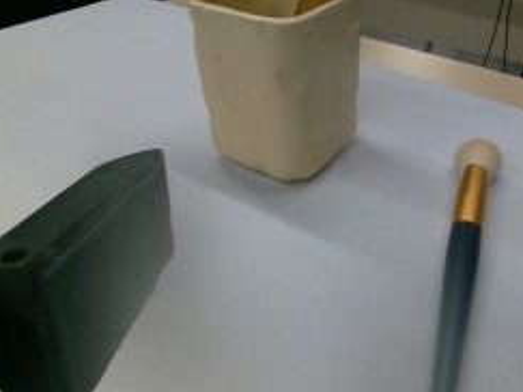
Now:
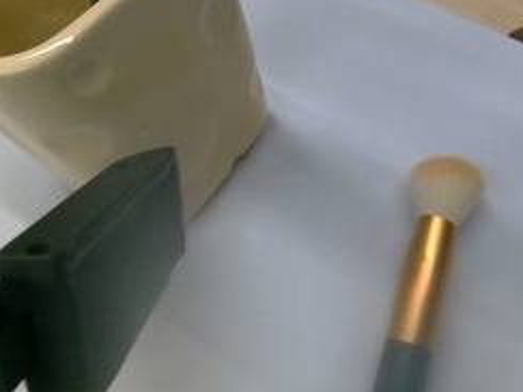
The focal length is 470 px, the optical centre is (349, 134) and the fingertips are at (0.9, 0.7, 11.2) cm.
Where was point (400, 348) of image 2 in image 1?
[463, 226]
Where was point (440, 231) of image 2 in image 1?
[479, 173]
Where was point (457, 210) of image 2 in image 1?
[488, 163]
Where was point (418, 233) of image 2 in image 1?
[465, 174]
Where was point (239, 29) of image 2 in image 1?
[358, 55]
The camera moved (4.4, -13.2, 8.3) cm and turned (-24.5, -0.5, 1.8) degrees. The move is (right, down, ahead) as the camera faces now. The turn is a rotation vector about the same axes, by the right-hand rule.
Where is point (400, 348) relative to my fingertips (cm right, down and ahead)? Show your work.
Match in image 1: (463, 226)
Lens distortion: small
With the camera's turn undone = (463, 226) rotated by (24.5, 0.5, -1.8) degrees = (468, 18)
Disparity in y = 18 - 348 = -330 px
Pixels from centre = 18 - 134 = -116 px
Depth = (focal length * move down - pixels from centre * move ahead) / disparity = (470 * (-13.2) - (-116) * 8.3) / (-330) = (-6204 - (-962.8)) / (-330) = -5241.2 / (-330) = 15.9 cm
Right of the camera = (x - centre x) * depth / focal length = (400 - 349) * 15.9 / 470 = 1.7 cm
Down from the camera = (y - centre y) * depth / focal length = (348 - 134) * 15.9 / 470 = 7.2 cm
Offset = (right, down, depth) - fingertips = (1.7, 7.2, 15.9) - (0.9, 0.7, 11.2) = (0.8, 6.5, 4.7) cm
Between the fingers? no
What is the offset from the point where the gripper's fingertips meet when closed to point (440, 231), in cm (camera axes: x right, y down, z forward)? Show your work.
Match in image 1: (479, 173)
Lens distortion: small
With the camera's turn undone = (479, 173) rotated by (24.5, 0.5, -1.8) degrees = (489, -40)
Disparity in y = -40 - 231 = -271 px
Pixels from centre = -40 - 134 = -174 px
Depth = (focal length * move down - pixels from centre * move ahead) / disparity = (470 * (-13.2) - (-174) * 8.3) / (-271) = (-6204 - (-1444.2)) / (-271) = -4759.8 / (-271) = 17.6 cm
Right of the camera = (x - centre x) * depth / focal length = (440 - 349) * 17.6 / 470 = 3.4 cm
Down from the camera = (y - centre y) * depth / focal length = (231 - 134) * 17.6 / 470 = 3.6 cm
Offset = (right, down, depth) - fingertips = (3.4, 3.6, 17.6) - (0.9, 0.7, 11.2) = (2.5, 2.9, 6.4) cm
Between the fingers? no
